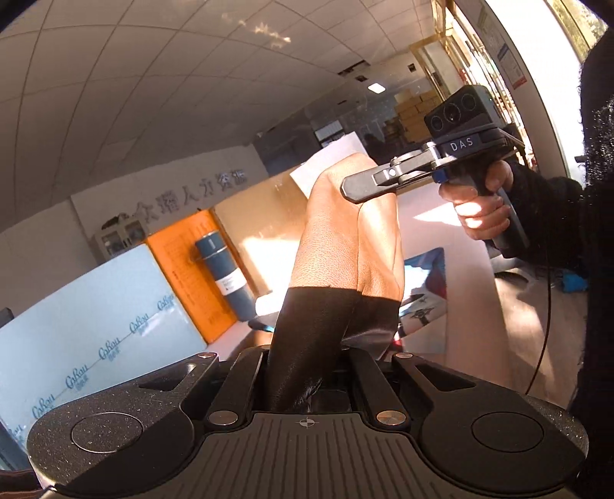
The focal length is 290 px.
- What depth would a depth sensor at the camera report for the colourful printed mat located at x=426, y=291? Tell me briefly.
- 0.37 m or so.
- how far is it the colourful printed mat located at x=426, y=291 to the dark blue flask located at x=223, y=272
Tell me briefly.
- Approximately 0.43 m.
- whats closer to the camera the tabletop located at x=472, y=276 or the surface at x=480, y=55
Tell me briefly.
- Looks like the tabletop located at x=472, y=276.
